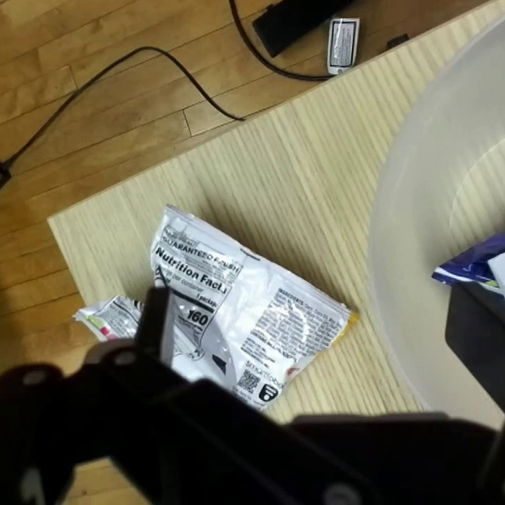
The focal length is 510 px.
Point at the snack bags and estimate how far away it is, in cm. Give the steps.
Location: (283, 316)
Endpoints: (153, 275), (306, 364)
Apparent span = √((306 - 153)² + (364 - 275)²) = 177 px
Actual span ≈ 9.8 cm
Depth = focal length × actual span / apparent span = 510 × 9.8 / 177 = 28.2 cm
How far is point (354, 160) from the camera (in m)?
0.28
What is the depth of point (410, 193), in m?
0.25
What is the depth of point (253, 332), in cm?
28.3
